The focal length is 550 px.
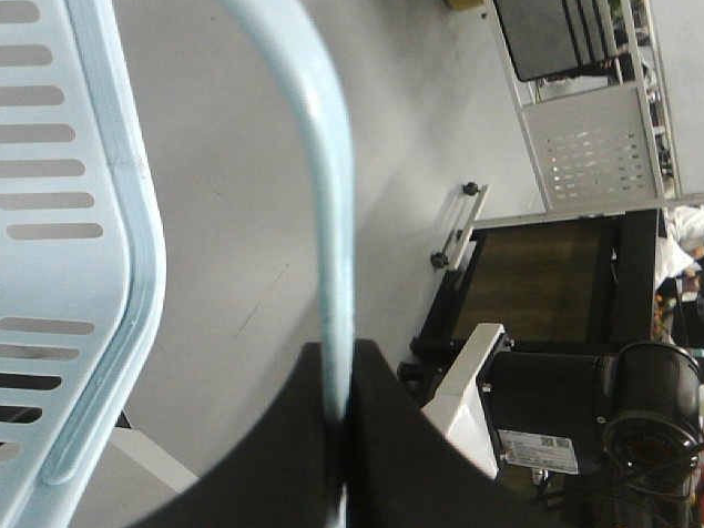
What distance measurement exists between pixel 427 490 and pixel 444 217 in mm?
2119

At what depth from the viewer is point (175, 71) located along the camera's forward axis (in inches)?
45.68

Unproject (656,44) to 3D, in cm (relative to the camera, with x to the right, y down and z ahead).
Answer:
(88.2, -63.5, 158.7)

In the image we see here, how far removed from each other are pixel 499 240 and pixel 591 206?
1.275 ft

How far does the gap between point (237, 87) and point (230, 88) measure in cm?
2.7

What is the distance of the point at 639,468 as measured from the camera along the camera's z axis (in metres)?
0.422

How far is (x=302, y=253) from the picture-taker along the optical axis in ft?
4.845

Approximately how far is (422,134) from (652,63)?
0.758 metres

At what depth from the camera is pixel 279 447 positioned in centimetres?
7.7

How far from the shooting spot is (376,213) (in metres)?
1.766

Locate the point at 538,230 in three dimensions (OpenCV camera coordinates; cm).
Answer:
(75.0, -13.6, 222.6)

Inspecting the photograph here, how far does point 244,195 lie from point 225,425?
533 millimetres

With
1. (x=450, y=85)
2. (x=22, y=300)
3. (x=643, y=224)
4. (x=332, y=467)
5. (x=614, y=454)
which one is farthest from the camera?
(x=450, y=85)

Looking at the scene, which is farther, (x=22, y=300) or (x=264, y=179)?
(x=264, y=179)

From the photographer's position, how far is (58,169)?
0.244 meters

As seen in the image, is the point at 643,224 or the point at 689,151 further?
the point at 643,224

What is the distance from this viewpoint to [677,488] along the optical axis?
393 millimetres

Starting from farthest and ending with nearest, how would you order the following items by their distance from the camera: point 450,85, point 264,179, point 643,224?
point 450,85
point 643,224
point 264,179

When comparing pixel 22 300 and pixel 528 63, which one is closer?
pixel 22 300

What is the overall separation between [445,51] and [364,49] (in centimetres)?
61.8

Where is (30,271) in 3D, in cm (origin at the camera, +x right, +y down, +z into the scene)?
(-15.4, 0.3, 26.1)

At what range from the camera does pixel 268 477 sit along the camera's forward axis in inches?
2.71

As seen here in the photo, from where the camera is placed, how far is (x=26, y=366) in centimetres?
24.4
